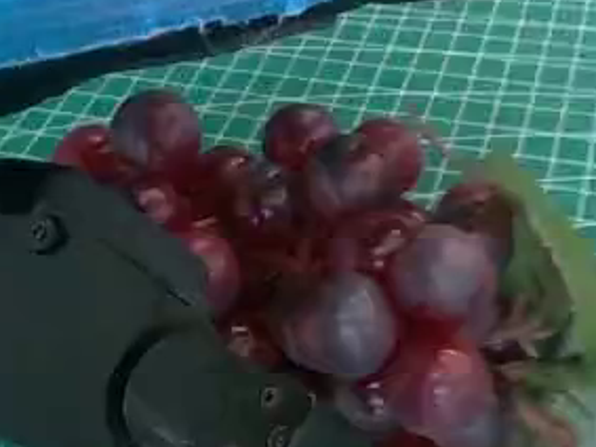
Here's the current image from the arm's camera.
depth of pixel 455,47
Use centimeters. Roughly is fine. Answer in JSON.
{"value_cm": 27}
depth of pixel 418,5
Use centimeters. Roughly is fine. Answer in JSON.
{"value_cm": 29}
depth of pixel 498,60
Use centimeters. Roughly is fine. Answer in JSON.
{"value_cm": 26}
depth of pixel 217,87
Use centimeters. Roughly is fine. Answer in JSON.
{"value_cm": 28}
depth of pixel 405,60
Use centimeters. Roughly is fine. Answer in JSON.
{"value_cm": 27}
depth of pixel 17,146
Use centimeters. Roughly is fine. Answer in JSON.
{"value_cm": 27}
